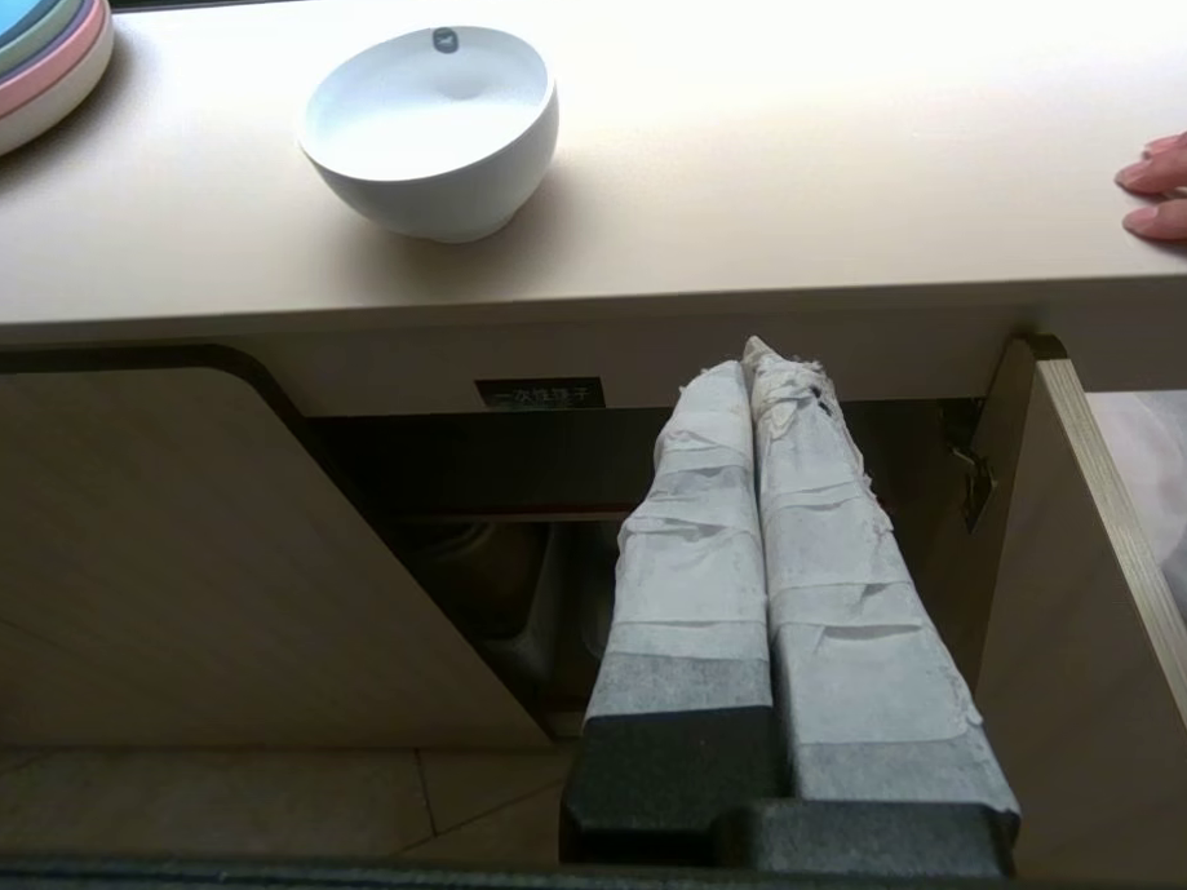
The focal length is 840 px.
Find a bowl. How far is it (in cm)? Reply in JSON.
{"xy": [428, 125], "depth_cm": 41.2}
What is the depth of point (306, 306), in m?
0.38
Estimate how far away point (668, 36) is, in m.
0.48
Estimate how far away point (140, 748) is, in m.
1.19
